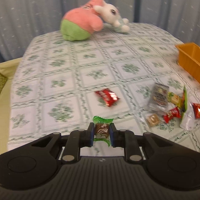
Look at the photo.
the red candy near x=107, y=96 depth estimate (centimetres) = 23.3
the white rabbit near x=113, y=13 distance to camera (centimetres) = 37.5
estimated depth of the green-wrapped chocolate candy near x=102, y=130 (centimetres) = 13.6
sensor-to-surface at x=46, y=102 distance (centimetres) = 24.3
